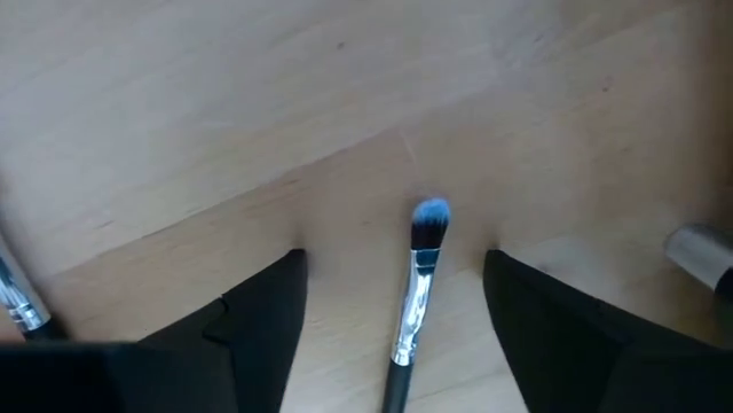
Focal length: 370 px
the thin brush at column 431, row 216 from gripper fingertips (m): 0.02
